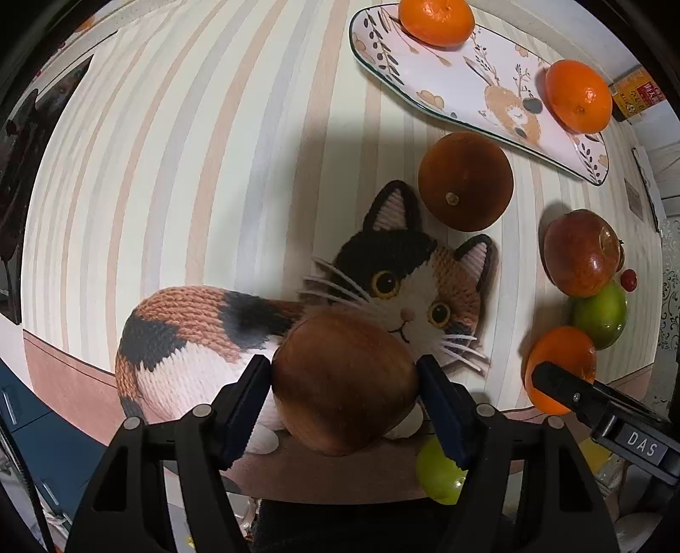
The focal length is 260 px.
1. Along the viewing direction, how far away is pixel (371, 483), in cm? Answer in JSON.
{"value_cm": 15.0}
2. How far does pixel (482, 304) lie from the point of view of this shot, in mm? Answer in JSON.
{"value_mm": 152}
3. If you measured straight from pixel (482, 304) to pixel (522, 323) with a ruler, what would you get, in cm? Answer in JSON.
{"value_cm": 4.2}
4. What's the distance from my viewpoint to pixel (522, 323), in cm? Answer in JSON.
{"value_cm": 15.5}
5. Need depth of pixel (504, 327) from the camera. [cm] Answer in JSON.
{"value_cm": 15.4}
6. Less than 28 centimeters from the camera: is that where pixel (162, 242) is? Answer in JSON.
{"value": true}
